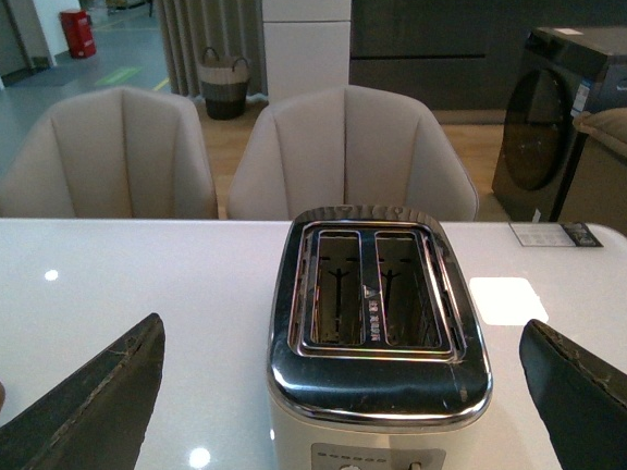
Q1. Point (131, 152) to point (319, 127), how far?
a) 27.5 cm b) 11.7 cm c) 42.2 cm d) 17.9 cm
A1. c

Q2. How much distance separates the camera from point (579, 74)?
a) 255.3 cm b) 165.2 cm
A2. b

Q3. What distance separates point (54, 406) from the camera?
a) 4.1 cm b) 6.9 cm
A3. b

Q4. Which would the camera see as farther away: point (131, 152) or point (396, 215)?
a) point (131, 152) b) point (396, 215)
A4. a

